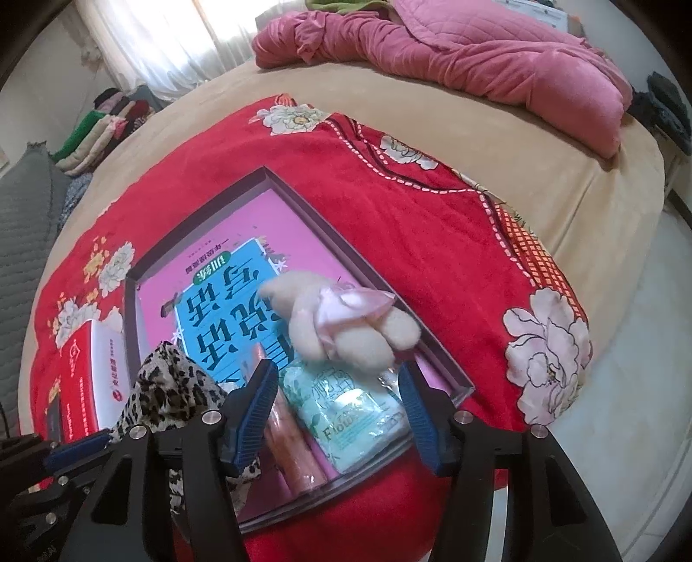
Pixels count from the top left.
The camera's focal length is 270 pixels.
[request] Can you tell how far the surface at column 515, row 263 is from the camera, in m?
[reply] Estimated at 0.177 meters.
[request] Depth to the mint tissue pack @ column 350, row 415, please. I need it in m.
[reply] Depth: 0.132 meters.
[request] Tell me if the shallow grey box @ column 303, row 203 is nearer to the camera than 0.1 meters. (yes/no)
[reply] no
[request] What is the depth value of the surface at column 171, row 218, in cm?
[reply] 33.3 centimeters or so.
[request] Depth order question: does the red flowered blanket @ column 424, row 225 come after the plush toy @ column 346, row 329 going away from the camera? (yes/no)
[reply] yes
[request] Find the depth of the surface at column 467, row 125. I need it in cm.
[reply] I'd estimate 29.0 centimeters.
